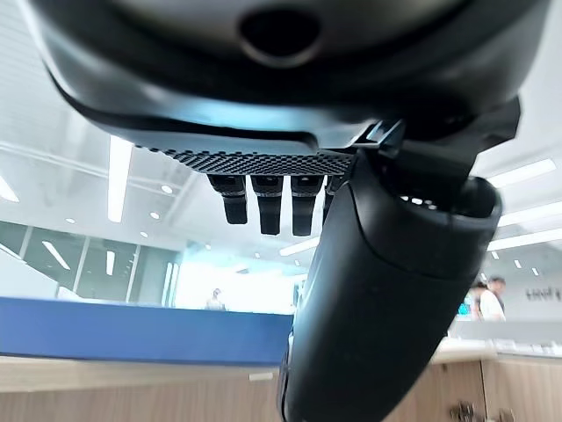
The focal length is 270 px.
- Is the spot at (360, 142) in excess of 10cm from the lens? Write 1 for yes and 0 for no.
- 0
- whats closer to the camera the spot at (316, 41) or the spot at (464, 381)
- Going with the spot at (316, 41).
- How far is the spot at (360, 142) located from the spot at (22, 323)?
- They're about 22.1cm apart.
